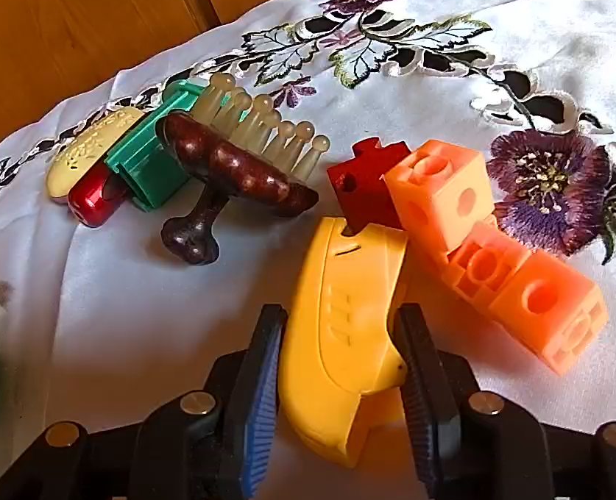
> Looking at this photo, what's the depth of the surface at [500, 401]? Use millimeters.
approximately 80 mm
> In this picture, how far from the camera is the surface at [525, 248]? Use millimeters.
approximately 101 mm
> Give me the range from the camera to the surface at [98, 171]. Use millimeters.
approximately 215 mm
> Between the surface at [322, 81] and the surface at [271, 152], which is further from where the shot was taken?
the surface at [322, 81]
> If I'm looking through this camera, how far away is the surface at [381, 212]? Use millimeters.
approximately 140 mm
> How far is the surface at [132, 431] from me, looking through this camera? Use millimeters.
approximately 80 mm
